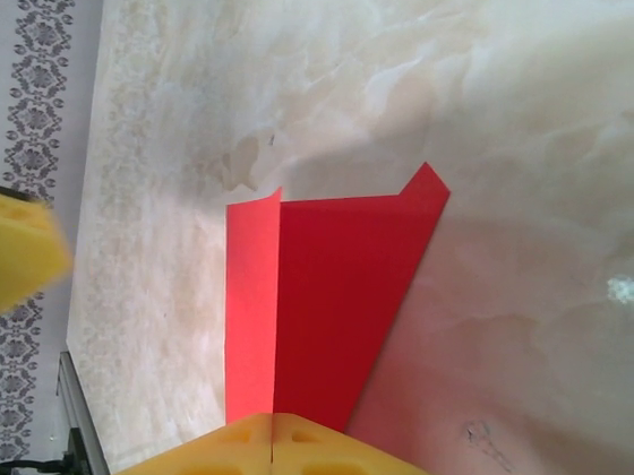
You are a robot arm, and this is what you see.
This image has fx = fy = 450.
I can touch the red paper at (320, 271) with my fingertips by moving 0.012 meters to the right, 0.020 meters up and 0.037 meters forward.
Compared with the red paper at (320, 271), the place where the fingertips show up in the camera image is lower.
